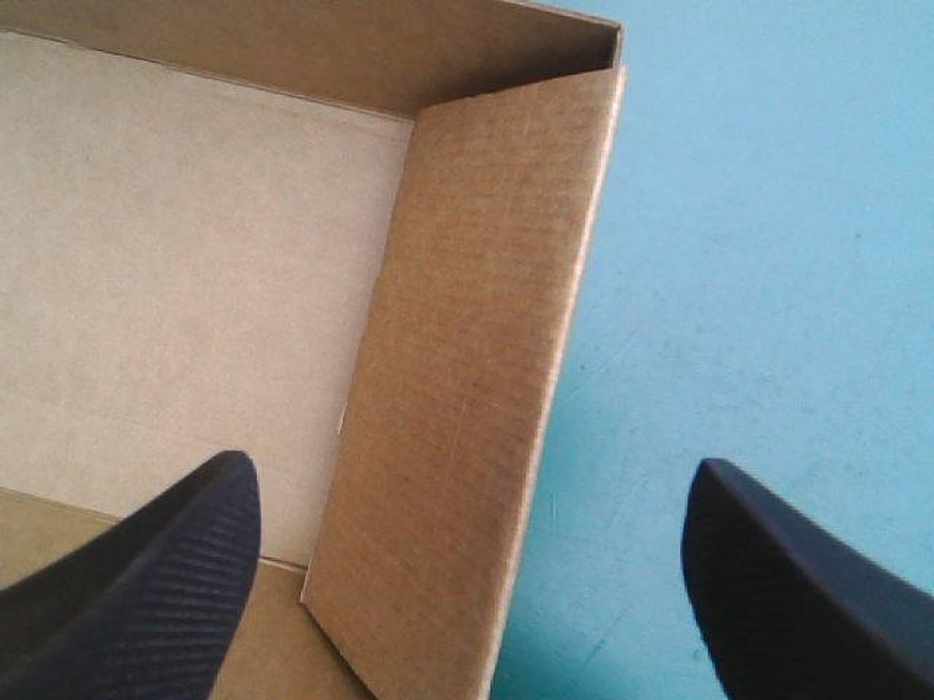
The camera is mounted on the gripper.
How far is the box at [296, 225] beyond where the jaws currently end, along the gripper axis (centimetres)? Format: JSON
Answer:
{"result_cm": 17.7}
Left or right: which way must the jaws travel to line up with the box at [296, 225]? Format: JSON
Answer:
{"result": "left"}
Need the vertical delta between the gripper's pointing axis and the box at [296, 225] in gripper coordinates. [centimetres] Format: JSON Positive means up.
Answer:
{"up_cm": 0.6}
